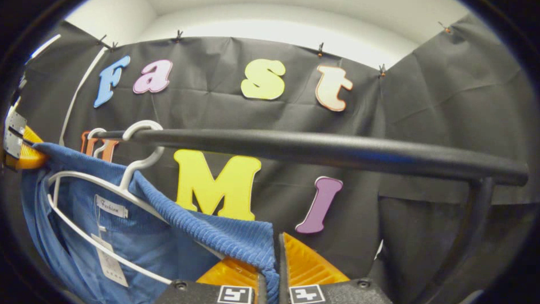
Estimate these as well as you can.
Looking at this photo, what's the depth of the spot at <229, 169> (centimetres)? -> 67.7 centimeters.
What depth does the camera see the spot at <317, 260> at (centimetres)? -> 9.0 centimeters.
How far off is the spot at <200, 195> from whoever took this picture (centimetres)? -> 65.4 centimeters.
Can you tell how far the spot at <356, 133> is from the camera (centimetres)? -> 77.1 centimeters.
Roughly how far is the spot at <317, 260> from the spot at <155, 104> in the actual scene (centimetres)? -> 86.9 centimeters.
